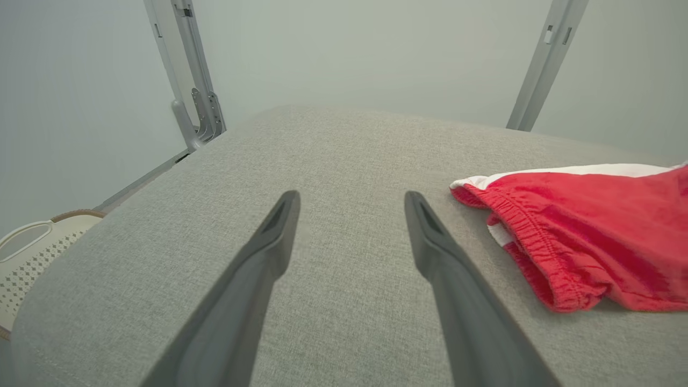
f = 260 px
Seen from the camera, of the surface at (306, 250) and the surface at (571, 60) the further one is the surface at (571, 60).
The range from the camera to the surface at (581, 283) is 16 cm.
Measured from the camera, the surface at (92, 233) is 26 cm away.
